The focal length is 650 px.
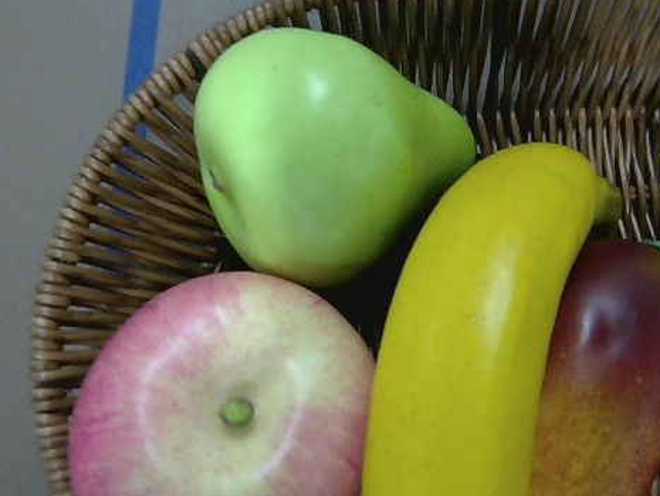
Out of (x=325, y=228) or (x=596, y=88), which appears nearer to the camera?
(x=325, y=228)

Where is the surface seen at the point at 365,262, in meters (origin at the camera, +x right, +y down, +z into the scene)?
(0.010, 0.004, 0.181)

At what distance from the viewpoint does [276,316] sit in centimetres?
16.4

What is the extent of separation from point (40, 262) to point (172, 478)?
12.5cm

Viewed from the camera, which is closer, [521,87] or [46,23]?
[521,87]

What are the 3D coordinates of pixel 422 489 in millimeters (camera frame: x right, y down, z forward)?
(21, 54, 144)

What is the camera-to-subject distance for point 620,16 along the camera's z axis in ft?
0.693

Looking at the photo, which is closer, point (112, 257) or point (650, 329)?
point (650, 329)

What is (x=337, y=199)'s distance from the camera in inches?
6.53

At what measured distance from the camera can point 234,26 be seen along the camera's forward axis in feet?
0.671

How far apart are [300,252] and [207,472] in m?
0.059

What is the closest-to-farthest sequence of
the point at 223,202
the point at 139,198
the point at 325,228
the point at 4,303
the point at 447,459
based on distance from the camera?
the point at 447,459, the point at 325,228, the point at 223,202, the point at 139,198, the point at 4,303

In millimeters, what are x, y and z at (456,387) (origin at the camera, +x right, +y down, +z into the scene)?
(29, 31, 145)

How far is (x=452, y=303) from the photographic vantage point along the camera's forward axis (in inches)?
5.94

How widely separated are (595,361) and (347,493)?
0.072 meters

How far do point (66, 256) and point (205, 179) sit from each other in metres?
0.047

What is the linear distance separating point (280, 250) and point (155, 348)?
4.0 cm

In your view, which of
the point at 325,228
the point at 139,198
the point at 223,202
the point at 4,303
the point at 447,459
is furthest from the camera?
the point at 4,303

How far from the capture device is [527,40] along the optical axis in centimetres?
21.7

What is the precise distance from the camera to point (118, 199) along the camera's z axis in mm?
206

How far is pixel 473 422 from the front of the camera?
144 millimetres

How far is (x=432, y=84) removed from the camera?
0.228 metres

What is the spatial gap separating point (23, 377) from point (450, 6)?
192 mm
